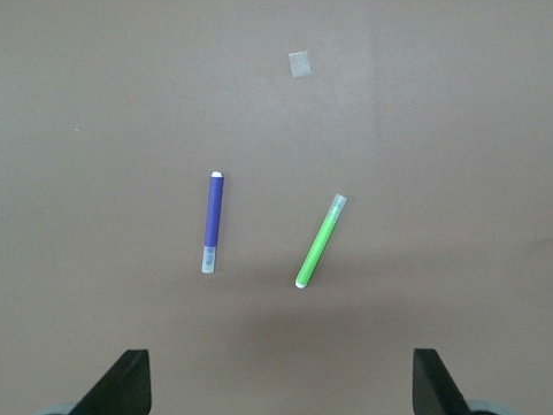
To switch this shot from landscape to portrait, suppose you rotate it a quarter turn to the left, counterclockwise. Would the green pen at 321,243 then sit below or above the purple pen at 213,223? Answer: Above
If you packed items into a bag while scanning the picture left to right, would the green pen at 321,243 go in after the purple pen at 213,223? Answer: Yes
